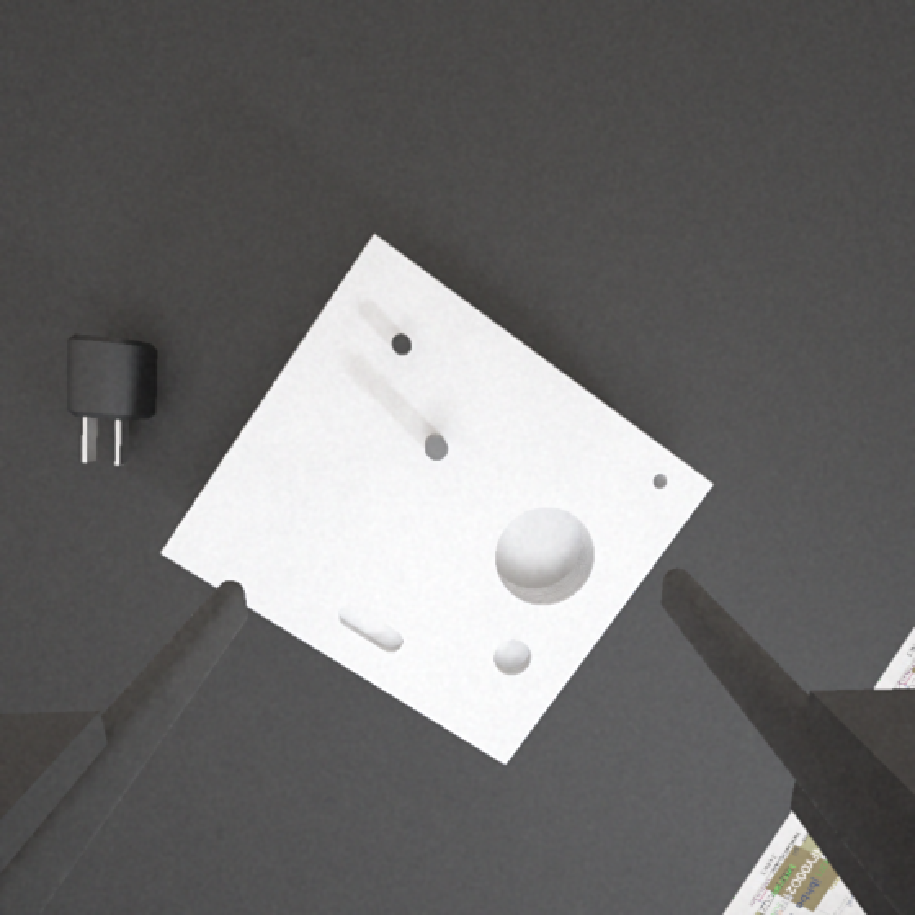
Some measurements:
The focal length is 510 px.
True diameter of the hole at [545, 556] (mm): 40
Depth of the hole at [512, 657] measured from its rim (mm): 6
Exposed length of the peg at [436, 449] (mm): 19
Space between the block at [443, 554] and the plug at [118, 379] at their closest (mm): 38
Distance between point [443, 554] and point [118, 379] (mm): 144
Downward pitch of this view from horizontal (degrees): 82
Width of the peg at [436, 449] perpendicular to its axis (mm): 8
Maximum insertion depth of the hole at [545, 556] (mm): 18
